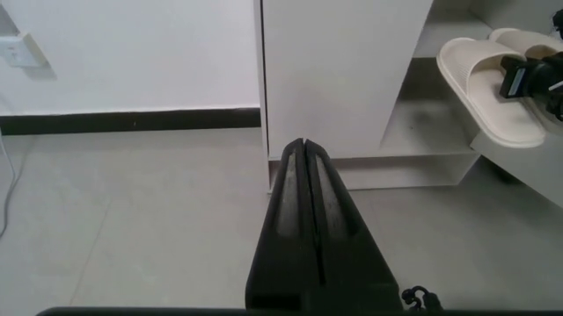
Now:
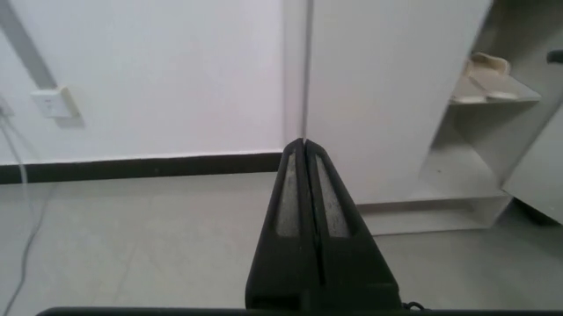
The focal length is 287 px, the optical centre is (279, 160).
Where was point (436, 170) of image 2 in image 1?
[408, 127]
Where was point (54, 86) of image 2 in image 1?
[17, 32]
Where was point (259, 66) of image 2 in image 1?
[230, 14]
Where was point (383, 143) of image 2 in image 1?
[346, 95]
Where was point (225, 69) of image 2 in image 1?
[194, 18]
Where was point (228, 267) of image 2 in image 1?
[201, 216]
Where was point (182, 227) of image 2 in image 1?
[158, 180]
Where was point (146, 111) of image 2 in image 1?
[116, 62]
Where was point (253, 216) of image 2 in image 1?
[228, 170]
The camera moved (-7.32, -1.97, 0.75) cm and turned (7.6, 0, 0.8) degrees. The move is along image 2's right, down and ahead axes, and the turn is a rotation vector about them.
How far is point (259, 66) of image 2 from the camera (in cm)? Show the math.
In image 1: (230, 14)
Lens distortion: small
With the camera's turn undone = (230, 14) rotated by (-7.6, 0, -0.8) degrees = (231, 60)
Shift in x = 231 − 259 = -28 px
Pixels from centre = 231 − 279 = -48 px
Depth = (focal length × move right − pixels from centre × move ahead) ÷ shift = (287 × (-7.32) − (-48) × 0.75) ÷ (-28) = (-2100.84 − (-36)) ÷ (-28) = -2064.84 ÷ (-28) = 73.7 cm
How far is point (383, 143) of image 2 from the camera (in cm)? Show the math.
In image 1: (346, 95)
Lens distortion: small
With the camera's turn undone = (346, 95) rotated by (-7.6, 0, -0.8) degrees = (344, 133)
Shift in x = 344 − 383 = -39 px
Pixels from centre = 344 − 279 = 65 px
Depth = (focal length × move right − pixels from centre × move ahead) ÷ shift = (287 × (-7.32) − 65 × 0.75) ÷ (-39) = (-2100.84 − 48.75) ÷ (-39) = -2149.59 ÷ (-39) = 55.1 cm
